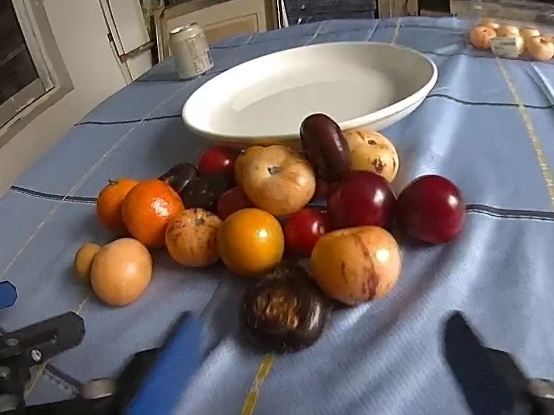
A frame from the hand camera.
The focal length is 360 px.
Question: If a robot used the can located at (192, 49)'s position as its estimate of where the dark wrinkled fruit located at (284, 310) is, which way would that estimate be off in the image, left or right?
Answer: left

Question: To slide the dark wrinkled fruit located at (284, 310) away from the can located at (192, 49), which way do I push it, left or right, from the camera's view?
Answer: right

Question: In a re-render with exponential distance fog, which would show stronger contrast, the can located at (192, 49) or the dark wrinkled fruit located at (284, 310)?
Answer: the dark wrinkled fruit

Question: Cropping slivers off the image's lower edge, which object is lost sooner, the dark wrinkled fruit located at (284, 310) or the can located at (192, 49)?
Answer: the dark wrinkled fruit

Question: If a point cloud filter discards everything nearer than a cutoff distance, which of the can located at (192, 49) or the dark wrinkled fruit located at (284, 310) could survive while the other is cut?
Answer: the can

